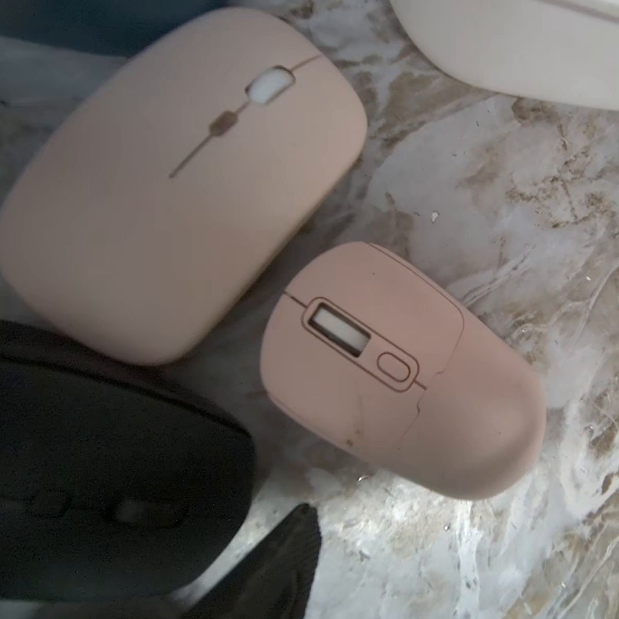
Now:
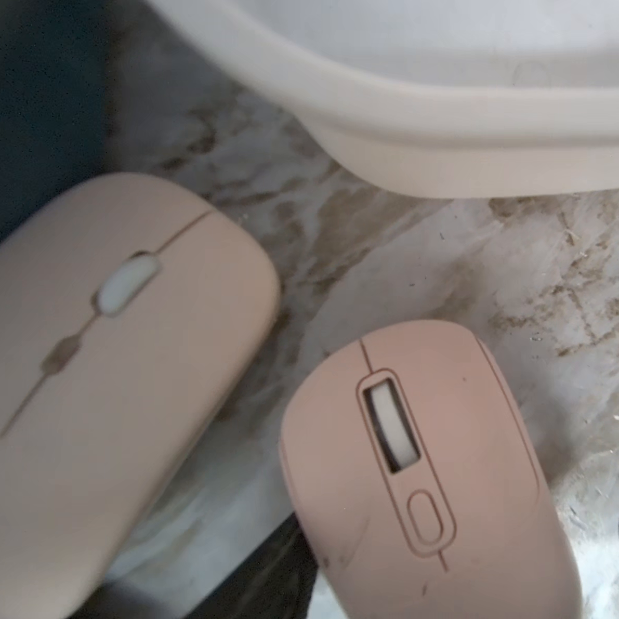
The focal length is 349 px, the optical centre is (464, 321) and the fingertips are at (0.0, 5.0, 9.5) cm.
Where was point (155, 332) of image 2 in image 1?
[289, 128]
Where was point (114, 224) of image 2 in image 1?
[257, 42]
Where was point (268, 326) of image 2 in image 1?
[353, 161]
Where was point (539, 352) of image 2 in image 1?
[539, 222]
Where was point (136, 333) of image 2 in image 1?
[276, 124]
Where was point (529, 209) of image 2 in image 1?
[539, 117]
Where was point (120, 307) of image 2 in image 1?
[266, 101]
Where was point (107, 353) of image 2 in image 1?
[253, 135]
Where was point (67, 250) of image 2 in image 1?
[224, 50]
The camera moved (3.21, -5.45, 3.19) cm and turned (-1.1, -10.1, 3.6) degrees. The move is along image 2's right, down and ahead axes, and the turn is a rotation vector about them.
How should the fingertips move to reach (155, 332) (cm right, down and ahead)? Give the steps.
In image 1: (289, 128)
Lens distortion: small
With the camera's turn undone = (289, 128) rotated by (1.1, 10.1, -3.6) degrees = (348, 142)
Disparity in x = 348 - 155 = 193 px
Pixels from centre = 348 - 464 = -116 px
Depth = (focal length * move right - pixels from centre * move ahead) / disparity = (349 * 3.21 - (-116) * 3.19) / 193 = (1120.29 - (-370.04)) / 193 = 1490.33 / 193 = 7.7 cm
Right of the camera = (x - centre x) * depth / focal length = (155 - 464) * 7.7 / 349 = -6.8 cm
Down from the camera = (y - centre y) * depth / focal length = (332 - 321) * 7.7 / 349 = 0.2 cm
From the fingertips = (right, down, depth) - fingertips = (-6.8, 0.2, 7.7) - (0.0, 5.0, 9.5) = (-6.8, -4.8, -1.8) cm
Between the fingers? no
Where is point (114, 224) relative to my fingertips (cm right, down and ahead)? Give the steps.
In image 1: (257, 42)
Lens distortion: small
With the camera's turn undone = (257, 42) rotated by (1.1, 10.1, -3.6) degrees = (315, 66)
Disparity in x = 315 - 114 = 201 px
Pixels from centre = 315 - 464 = -149 px
Depth = (focal length * move right - pixels from centre * move ahead) / disparity = (349 * 3.21 - (-149) * 3.19) / 201 = (1120.29 - (-475.31)) / 201 = 1595.6 / 201 = 7.9 cm
Right of the camera = (x - centre x) * depth / focal length = (114 - 464) * 7.9 / 349 = -7.9 cm
Down from the camera = (y - centre y) * depth / focal length = (224 - 321) * 7.9 / 349 = -2.2 cm
From the fingertips = (right, down, depth) - fingertips = (-7.9, -2.2, 7.9) - (0.0, 5.0, 9.5) = (-7.9, -7.2, -1.6) cm
Between the fingers? no
